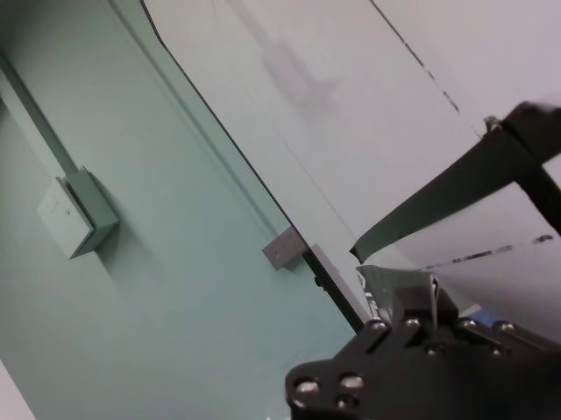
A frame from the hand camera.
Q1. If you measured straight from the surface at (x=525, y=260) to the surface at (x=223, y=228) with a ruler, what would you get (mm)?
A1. 1590 mm

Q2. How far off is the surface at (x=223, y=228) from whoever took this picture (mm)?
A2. 1750 mm

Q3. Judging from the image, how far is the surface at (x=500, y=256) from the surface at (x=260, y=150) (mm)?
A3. 438 mm

